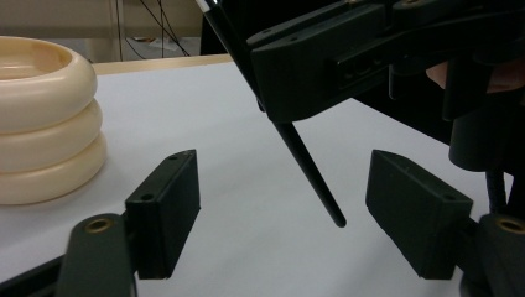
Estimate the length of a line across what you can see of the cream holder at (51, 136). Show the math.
Real size ≈ 12.5 cm
Opposite edges: (53, 43), (53, 198)
Apparent size = 198 − 43 = 155 px
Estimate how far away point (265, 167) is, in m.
0.30
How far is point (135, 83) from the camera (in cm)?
40.0
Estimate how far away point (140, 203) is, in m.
0.09
